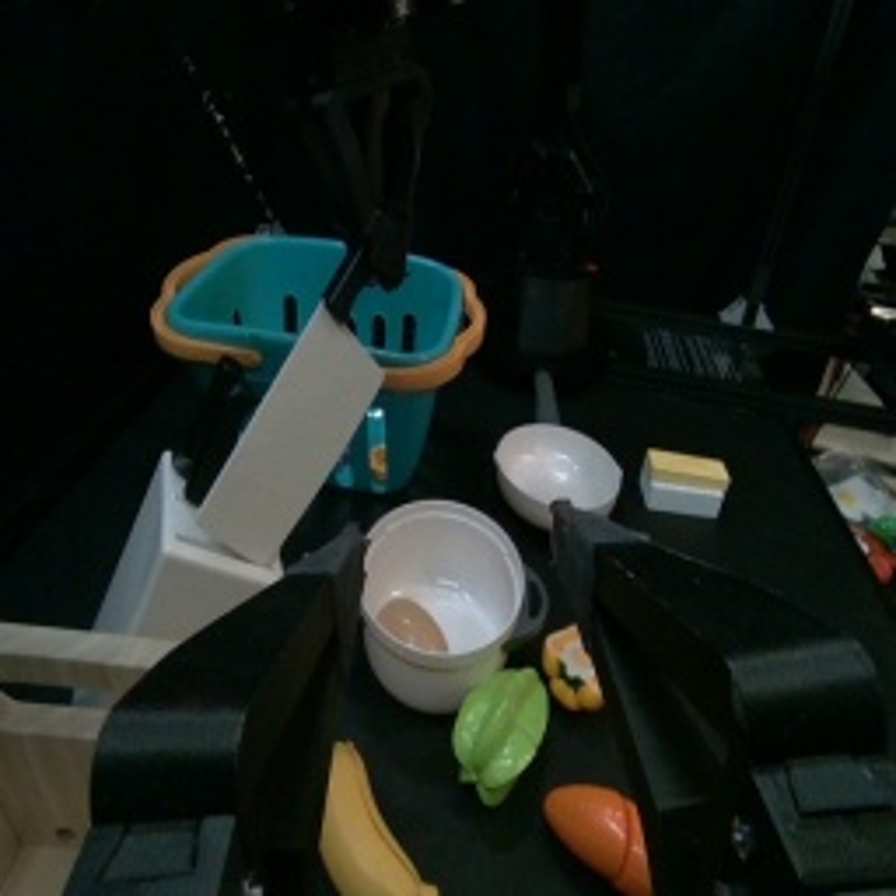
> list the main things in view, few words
basket, pot, pan, banana, green star fruit, orange toy, yellow-and-white block, gripper jaws
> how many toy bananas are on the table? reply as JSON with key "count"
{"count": 1}
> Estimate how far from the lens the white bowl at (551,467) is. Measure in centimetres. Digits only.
57.9
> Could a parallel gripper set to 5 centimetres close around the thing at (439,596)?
no
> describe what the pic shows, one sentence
A gripper's black jaws reach over a dark table with a teal basket, a white pot and pan, and several toy foods, while another robot arm is visible behind.
